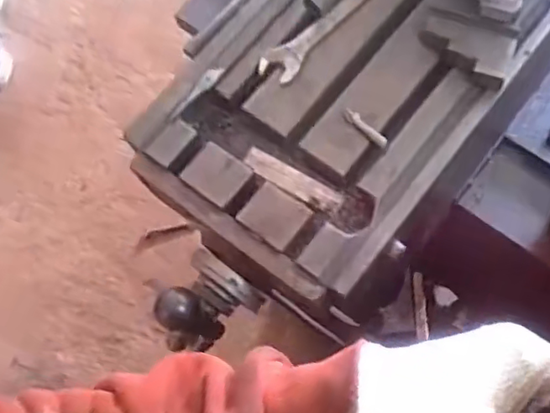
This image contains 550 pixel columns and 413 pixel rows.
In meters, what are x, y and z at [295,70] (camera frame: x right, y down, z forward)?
(0.022, -0.120, 0.540)

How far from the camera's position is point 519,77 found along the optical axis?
0.694 m

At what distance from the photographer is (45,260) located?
152.9cm

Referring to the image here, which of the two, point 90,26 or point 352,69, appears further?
point 90,26

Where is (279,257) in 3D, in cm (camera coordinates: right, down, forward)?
(0.6, 4.4, 50.3)

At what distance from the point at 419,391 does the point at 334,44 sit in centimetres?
36.6

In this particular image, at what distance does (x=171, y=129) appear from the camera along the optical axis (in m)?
0.553

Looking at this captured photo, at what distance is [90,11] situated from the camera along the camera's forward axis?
1672 millimetres

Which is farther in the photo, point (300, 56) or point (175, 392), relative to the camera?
point (300, 56)

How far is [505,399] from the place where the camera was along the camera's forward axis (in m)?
0.258

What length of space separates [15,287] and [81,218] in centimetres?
22.3

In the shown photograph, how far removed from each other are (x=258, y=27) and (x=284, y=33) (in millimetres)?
24

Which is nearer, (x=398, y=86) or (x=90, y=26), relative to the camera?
(x=398, y=86)

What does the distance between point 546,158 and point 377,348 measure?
1.572ft

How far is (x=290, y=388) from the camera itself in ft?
0.928

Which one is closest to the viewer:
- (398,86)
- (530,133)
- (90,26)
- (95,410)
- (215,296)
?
(95,410)

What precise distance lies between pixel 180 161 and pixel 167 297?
12.0cm

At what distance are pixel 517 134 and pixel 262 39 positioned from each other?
1.060 feet

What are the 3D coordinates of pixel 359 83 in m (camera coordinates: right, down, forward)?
(0.079, -0.110, 0.536)

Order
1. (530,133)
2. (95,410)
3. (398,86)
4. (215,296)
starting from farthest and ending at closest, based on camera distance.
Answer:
(530,133) > (215,296) > (398,86) > (95,410)

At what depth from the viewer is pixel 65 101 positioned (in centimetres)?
162.9

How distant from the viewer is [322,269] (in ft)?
1.601

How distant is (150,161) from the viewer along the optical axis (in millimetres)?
549
